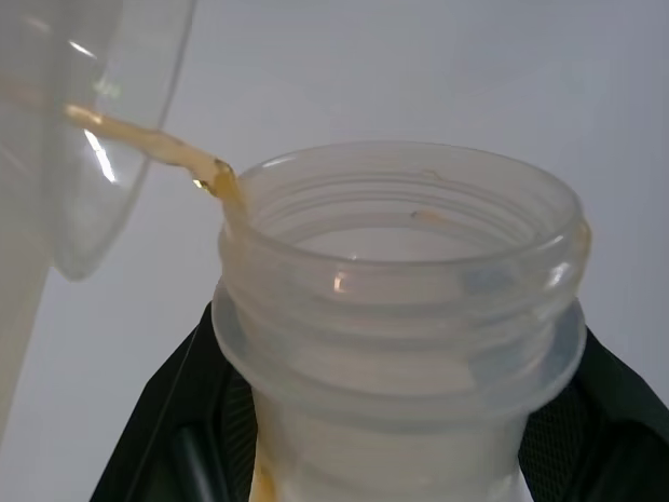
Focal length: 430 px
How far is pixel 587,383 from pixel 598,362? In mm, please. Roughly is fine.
5 mm.
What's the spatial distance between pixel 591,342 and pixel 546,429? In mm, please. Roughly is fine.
16 mm.
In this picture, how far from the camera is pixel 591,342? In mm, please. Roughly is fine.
71 mm.
